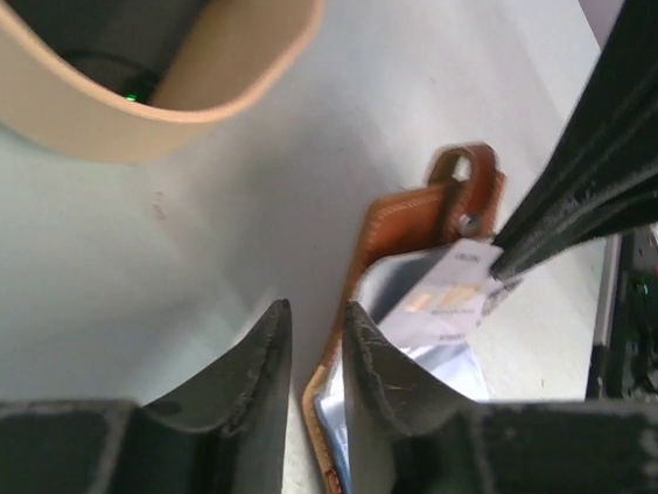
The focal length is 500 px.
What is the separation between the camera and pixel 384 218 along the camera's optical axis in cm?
14.7

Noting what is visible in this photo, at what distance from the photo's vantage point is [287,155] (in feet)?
0.611

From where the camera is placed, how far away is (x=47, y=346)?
0.393ft

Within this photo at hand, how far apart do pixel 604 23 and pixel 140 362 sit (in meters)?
0.616

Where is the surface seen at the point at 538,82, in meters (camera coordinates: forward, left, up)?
(0.374, -0.156, 0.122)

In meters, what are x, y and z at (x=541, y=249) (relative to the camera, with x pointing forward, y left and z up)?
(0.169, -0.072, -0.001)

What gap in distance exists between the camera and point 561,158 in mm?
155

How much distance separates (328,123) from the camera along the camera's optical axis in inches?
8.09

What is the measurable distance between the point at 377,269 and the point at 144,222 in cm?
6.9

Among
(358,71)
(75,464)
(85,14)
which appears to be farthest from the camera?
(358,71)

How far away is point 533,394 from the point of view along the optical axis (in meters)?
0.285

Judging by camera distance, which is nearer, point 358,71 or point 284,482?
point 284,482

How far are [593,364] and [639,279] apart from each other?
0.104m

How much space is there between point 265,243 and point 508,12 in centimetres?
29.1

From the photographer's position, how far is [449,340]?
214 mm

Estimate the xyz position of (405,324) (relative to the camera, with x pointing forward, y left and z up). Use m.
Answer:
(0.174, -0.026, -0.027)

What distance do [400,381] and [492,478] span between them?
53 mm

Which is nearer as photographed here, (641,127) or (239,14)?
(641,127)

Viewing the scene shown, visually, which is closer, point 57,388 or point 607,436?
point 607,436

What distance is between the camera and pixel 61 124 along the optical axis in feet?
0.357

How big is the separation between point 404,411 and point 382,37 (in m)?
0.214

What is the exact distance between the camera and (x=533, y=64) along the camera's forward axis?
14.69 inches

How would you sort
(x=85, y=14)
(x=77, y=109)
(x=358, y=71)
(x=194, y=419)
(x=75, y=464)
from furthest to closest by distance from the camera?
(x=358, y=71), (x=85, y=14), (x=77, y=109), (x=194, y=419), (x=75, y=464)
